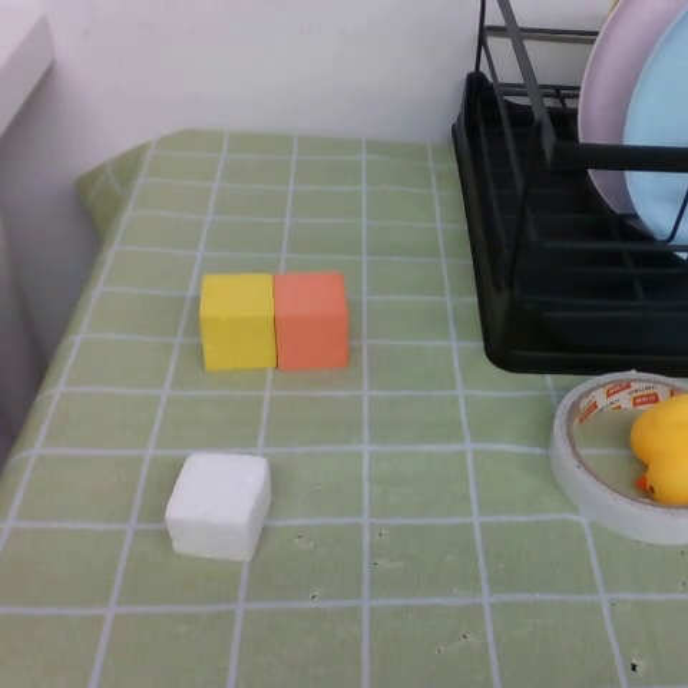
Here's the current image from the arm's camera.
| farther from lens, the tape roll at (588,480) or the rack at (502,307) | rack |
| true width of the cube at (217,505) (centimetres) | 3.9 |
| the cube at (217,505) camera depth (centimetres) | 35.1 |
